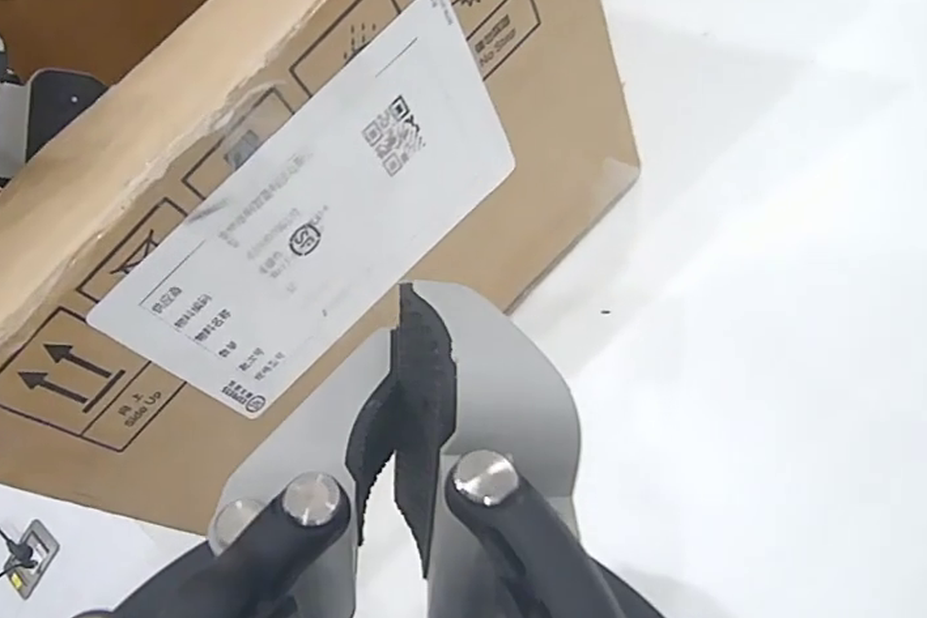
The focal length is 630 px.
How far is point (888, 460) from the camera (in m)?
0.188
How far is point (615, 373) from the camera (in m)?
0.240
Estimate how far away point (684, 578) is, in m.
0.202
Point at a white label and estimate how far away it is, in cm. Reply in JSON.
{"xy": [398, 149], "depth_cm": 18.3}
